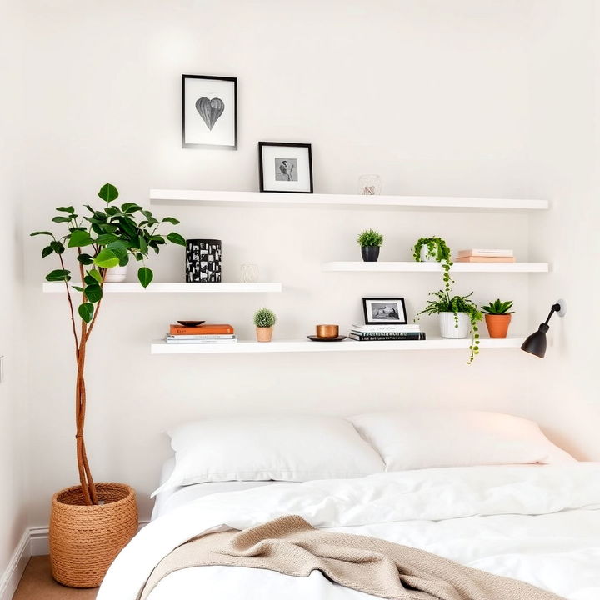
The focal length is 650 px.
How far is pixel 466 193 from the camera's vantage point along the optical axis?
10.8 feet

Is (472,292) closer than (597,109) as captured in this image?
No

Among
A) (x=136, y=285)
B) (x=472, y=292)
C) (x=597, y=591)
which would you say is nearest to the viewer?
(x=597, y=591)

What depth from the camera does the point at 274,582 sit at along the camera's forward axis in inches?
60.1

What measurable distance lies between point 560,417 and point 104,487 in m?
2.11

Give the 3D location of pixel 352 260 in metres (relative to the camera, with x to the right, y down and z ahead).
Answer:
(0.25, -0.19, 3.19)

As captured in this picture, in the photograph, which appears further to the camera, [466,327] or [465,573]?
[466,327]

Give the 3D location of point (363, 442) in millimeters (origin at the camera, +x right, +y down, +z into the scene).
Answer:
(262, 588, 2686)

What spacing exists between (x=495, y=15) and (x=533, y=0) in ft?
0.62

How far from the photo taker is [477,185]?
3299 mm

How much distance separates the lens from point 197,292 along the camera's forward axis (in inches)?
120

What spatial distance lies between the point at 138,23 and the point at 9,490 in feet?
6.94

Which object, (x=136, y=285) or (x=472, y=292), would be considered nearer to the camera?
(x=136, y=285)

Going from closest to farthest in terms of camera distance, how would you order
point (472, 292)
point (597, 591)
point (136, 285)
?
point (597, 591) → point (136, 285) → point (472, 292)

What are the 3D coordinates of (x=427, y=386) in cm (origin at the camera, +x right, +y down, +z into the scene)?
(63, 43, 326)

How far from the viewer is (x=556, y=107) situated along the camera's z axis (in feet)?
10.1

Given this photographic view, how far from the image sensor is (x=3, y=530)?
2.53m

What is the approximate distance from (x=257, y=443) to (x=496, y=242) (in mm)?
1636

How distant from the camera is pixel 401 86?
3.23 meters

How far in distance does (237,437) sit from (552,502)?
1.16m

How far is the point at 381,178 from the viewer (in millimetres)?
3150

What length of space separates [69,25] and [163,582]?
2435 millimetres

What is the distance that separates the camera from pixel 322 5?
3.13 metres
